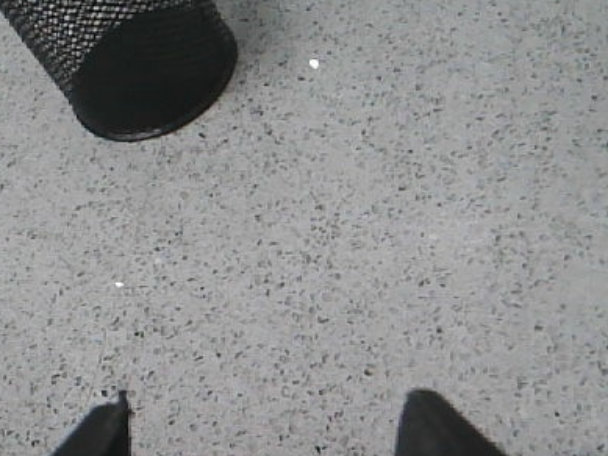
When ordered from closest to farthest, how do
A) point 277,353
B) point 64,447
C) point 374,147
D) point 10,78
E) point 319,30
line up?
point 64,447 < point 277,353 < point 374,147 < point 319,30 < point 10,78

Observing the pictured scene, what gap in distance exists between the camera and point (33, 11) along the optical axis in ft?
0.921

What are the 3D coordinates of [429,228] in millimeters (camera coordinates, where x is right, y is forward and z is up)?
(45, 277, 0)

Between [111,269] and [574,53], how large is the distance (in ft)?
0.652

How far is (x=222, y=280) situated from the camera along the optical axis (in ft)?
0.940

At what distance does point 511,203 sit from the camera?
0.274 metres

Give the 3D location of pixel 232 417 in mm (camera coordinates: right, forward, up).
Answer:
(-24, 256, -64)

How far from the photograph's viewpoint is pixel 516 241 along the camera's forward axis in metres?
0.266

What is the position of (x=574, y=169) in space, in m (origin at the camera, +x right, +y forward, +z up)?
(0.095, 0.276, 0.020)

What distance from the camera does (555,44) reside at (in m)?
0.308

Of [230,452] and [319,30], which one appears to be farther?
[319,30]

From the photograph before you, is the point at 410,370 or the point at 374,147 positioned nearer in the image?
the point at 410,370

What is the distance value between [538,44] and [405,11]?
6.0 centimetres

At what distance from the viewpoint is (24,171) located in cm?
34.6

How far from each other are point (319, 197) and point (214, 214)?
0.141 feet

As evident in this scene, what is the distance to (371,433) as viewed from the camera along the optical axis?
24.2cm

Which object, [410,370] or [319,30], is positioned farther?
[319,30]

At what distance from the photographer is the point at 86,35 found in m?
0.294

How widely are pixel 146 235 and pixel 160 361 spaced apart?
58 mm

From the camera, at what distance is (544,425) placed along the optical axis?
23.0 centimetres

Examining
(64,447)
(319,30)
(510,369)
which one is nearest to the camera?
(64,447)

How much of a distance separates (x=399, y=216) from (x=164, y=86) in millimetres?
119

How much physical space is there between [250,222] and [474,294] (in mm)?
90
